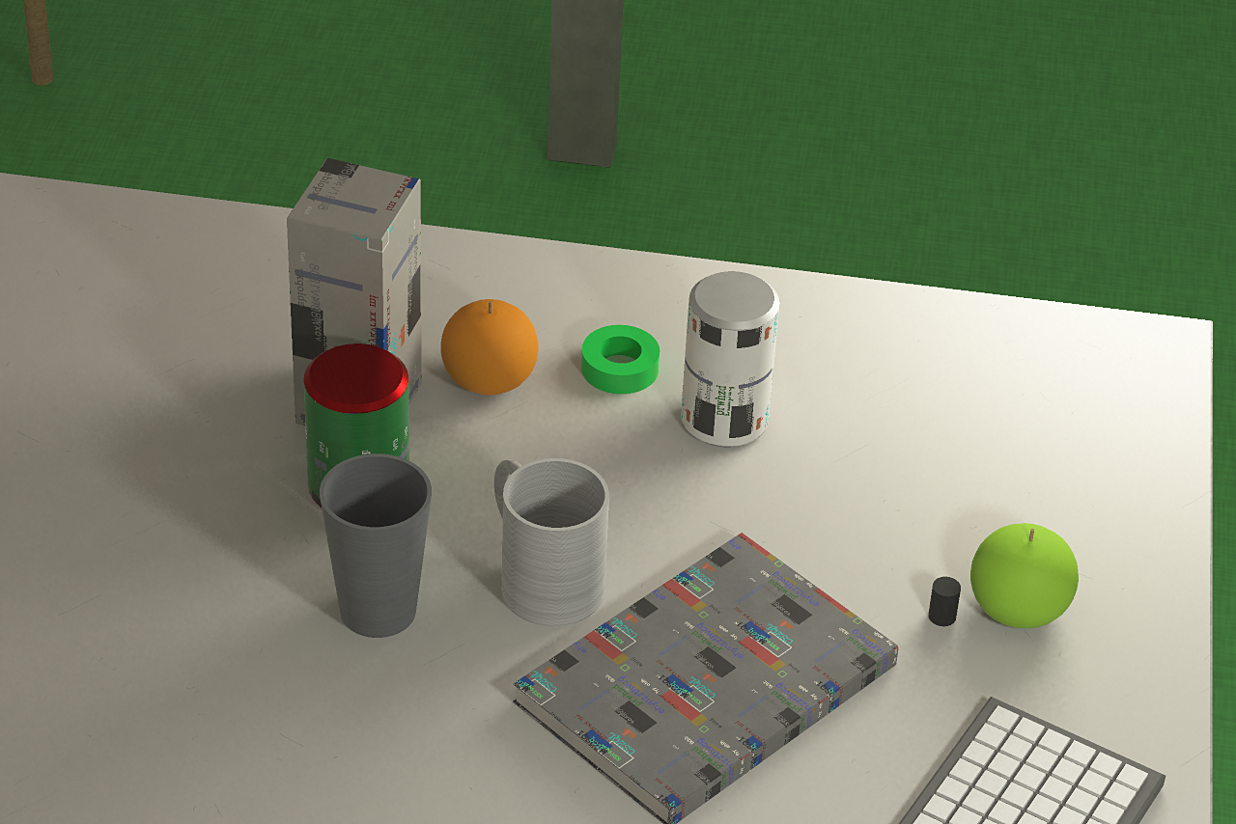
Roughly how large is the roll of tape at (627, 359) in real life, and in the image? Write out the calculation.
Actual span ≈ 5.9 cm
Edge pixels: (581, 359), (659, 359)
Apparent span = 659 - 581 = 78 px
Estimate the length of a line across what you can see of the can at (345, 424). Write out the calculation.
Actual span ≈ 7.3 cm
Edge pixels: (305, 426), (408, 422)
Apparent span = √((408 - 305)² + (426 - 422)²) = 103 px
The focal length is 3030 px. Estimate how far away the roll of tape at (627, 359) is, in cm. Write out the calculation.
Distance = focal length · actual span / apparent span = 3030 · 5.9 / 78 = 229.2 cm
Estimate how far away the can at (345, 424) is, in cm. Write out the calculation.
Distance = focal length · actual span / apparent span = 3030 · 7.3 / 103 = 214.7 cm
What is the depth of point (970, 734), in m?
2.034
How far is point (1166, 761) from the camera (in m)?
2.042
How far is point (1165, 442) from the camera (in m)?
2.284
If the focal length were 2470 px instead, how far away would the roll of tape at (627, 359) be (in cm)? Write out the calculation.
Distance = focal length · actual span / apparent span = 2470 · 5.9 / 78 = 186.8 cm
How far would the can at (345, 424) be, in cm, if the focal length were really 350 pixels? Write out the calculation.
Distance = focal length · actual span / apparent span = 350 · 7.3 / 103 = 24.8 cm
